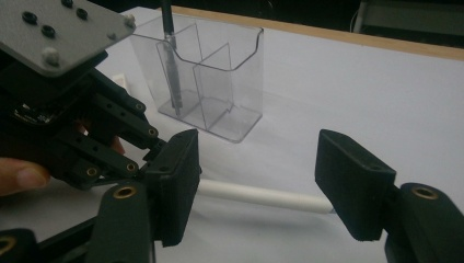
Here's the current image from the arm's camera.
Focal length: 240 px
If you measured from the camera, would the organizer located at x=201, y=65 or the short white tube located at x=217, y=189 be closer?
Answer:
It looks like the short white tube is nearer.
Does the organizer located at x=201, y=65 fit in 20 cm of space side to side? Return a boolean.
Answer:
True
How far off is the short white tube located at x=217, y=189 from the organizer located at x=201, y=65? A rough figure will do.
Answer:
Roughly 11 cm.
